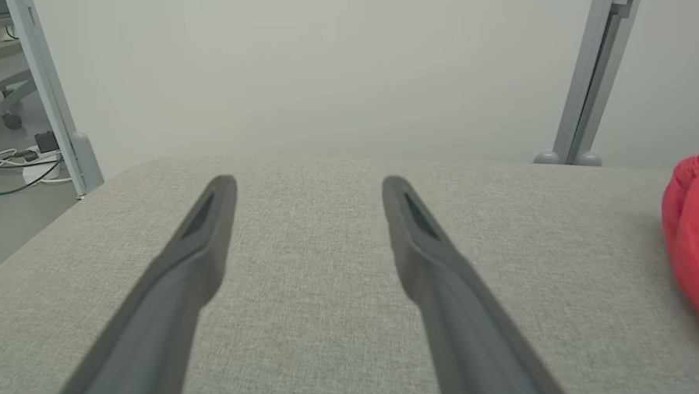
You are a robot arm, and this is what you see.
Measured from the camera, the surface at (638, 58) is 59.8 cm away.
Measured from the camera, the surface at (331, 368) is 21.4 cm away.
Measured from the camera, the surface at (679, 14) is 55.5 cm away.
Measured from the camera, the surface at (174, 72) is 69.1 cm away.
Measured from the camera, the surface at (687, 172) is 28.2 cm away.
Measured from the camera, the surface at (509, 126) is 67.9 cm away.
